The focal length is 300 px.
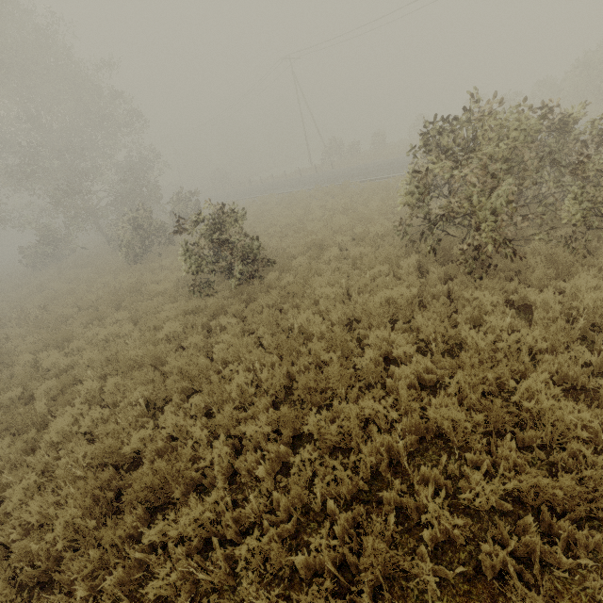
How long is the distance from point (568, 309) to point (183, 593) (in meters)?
7.08

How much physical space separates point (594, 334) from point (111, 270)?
20.2 meters

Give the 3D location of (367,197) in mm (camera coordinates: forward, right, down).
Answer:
(14969, 3298, -5169)

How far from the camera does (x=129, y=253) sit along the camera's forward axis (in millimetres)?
17641

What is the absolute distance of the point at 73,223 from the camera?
23531mm

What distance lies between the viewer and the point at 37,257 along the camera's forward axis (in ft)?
86.9

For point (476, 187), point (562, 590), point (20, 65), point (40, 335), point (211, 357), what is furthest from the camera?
point (20, 65)

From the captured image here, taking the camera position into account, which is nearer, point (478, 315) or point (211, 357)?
point (478, 315)

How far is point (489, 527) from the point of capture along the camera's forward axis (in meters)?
2.96

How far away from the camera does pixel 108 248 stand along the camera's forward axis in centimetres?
2777

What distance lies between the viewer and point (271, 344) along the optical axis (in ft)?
20.5

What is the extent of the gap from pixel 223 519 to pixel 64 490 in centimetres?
280

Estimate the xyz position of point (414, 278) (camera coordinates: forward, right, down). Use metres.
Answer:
(6.82, 2.55, -0.52)

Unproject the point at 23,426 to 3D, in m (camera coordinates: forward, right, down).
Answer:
(6.43, -5.94, 2.66)

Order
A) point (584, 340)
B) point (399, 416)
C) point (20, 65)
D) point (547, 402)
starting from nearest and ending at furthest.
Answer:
point (547, 402)
point (399, 416)
point (584, 340)
point (20, 65)

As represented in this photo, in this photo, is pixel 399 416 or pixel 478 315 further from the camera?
pixel 478 315

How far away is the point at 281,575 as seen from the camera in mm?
3320

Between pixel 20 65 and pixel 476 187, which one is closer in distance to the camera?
pixel 476 187

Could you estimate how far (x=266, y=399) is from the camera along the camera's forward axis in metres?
5.21

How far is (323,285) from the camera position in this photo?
852 cm
